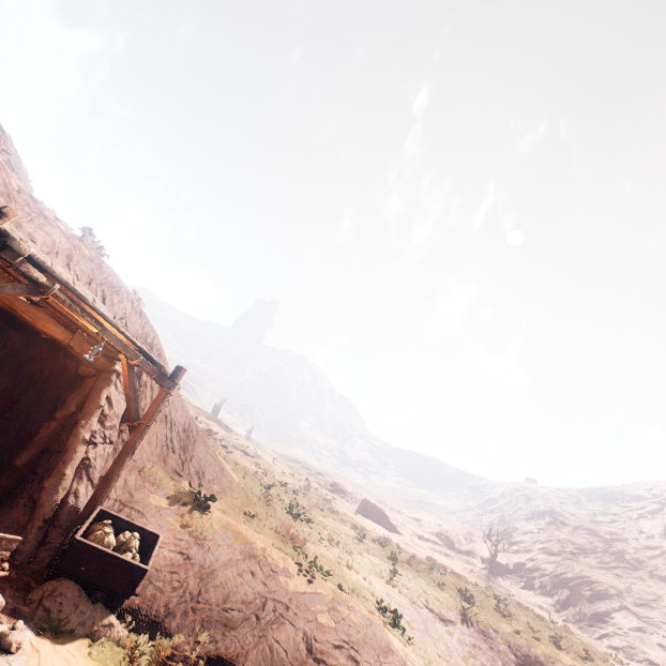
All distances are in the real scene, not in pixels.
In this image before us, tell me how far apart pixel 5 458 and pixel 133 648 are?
661cm

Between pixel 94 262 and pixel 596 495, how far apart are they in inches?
3802

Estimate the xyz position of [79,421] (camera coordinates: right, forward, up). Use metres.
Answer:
(-6.28, 8.48, -2.20)

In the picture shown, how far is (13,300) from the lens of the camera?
7.46 metres

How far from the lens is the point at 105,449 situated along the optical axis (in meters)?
9.08

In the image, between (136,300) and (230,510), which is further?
(136,300)

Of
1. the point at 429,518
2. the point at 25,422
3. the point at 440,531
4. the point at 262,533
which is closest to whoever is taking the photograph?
the point at 25,422

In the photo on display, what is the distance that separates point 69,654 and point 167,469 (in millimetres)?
6065

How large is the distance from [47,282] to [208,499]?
24.3 ft

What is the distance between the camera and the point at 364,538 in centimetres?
2779

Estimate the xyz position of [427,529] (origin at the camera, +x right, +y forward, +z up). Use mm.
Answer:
(16457, 59450, -34250)

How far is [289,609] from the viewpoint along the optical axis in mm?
7582

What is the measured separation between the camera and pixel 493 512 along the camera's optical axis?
246ft

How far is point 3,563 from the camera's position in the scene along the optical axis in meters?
6.08

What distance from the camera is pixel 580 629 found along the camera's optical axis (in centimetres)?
3435

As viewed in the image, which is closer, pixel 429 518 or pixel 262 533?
pixel 262 533

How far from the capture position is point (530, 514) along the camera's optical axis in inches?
2591

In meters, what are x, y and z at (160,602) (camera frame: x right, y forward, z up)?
(-3.51, 6.92, -5.47)

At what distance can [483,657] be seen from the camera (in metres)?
15.4

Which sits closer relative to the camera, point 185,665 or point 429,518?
point 185,665

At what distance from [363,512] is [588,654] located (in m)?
30.5

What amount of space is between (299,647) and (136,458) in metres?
6.60

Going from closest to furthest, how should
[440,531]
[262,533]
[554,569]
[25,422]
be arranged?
[25,422] → [262,533] → [554,569] → [440,531]
